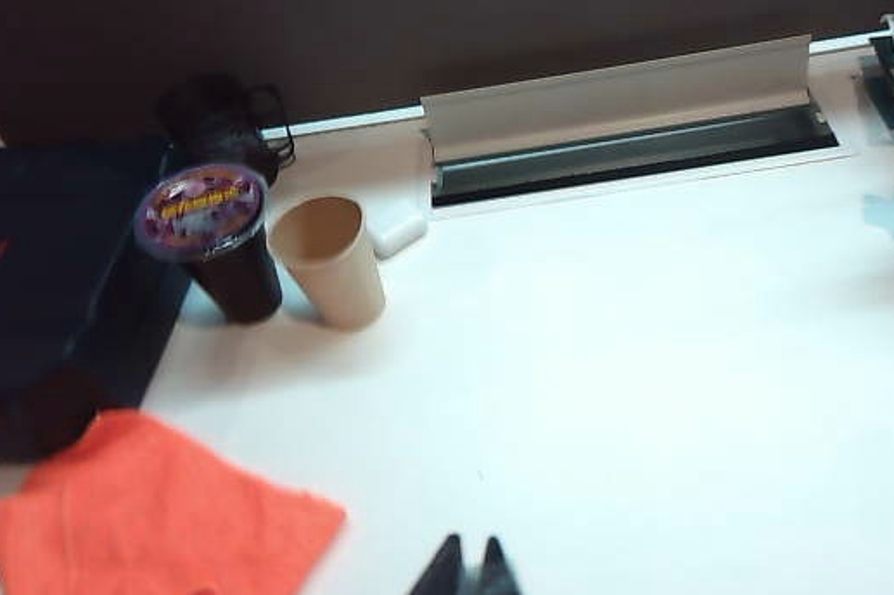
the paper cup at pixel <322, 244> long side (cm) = 10.4
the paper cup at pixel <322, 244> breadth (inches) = 2.3
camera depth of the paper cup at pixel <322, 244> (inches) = 24.2
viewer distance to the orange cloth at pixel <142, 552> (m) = 0.505
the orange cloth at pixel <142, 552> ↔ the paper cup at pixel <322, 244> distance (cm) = 24.1
